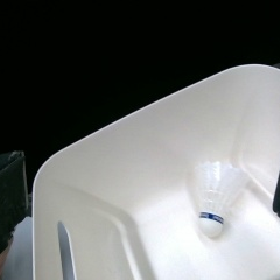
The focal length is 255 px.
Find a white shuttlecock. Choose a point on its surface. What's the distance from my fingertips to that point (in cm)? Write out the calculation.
Where the fingertips would meet: pixel (144, 154), depth ≈ 11.2 cm
White shuttlecock: pixel (215, 195), depth ≈ 33.1 cm
Ahead = object depth − fingertip depth = 33.1 − 11.2 = 21.9 cm
Right of the fingertips ≈ 11.0 cm
Down from the fingertips ≈ 6.6 cm
Distance = √(ahead² + right² + down²) = √(21.9² + 11.0² + 6.6²) = 25.4 cm
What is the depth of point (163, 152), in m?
0.31
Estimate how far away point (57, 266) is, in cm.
19.8
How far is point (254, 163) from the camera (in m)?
0.33
